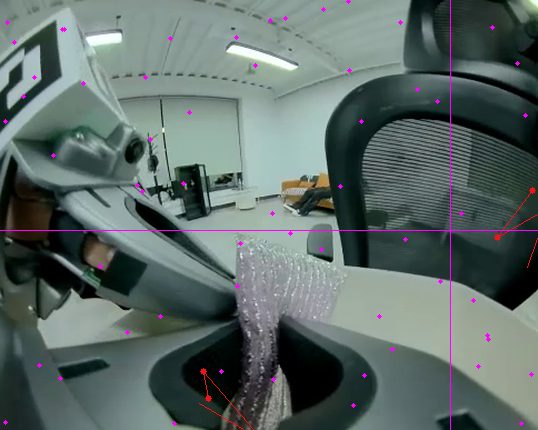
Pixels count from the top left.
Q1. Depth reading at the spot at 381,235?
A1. It's 0.184 m away.

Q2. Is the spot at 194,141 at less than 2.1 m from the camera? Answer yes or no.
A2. no

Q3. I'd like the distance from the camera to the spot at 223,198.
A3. The spot at 223,198 sits about 3.685 m away.

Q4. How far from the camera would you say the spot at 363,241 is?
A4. It's 0.188 m away.

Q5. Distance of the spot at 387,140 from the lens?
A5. 0.131 m from the camera.

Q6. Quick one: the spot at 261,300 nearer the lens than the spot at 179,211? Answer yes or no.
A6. yes

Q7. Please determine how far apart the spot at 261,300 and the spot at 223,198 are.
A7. Roughly 3.765 m.

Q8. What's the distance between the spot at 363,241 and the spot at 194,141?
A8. It comes to 3.952 m.

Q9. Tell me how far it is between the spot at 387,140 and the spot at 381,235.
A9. Around 0.113 m, point to point.

